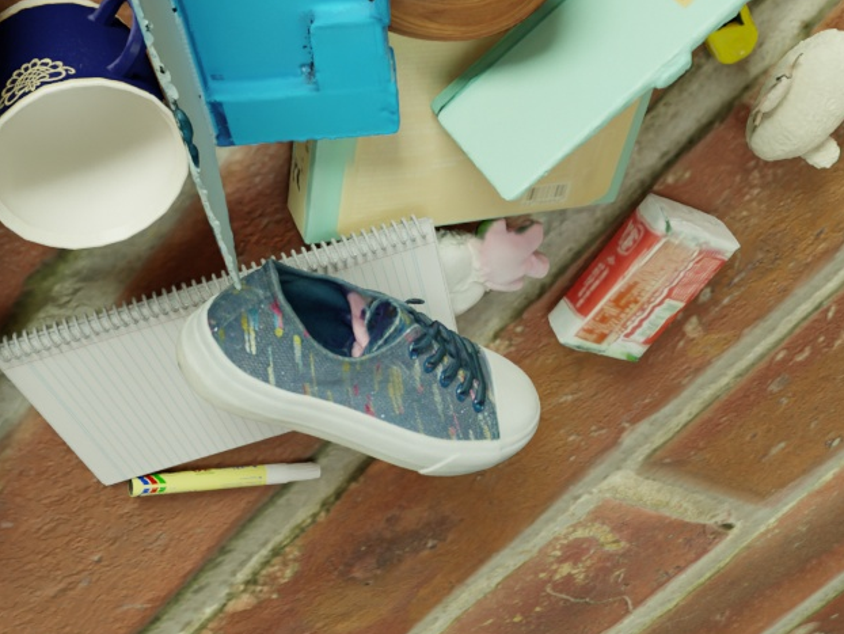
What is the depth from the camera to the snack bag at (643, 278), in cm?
82.5
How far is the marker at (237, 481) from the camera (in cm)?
84.1
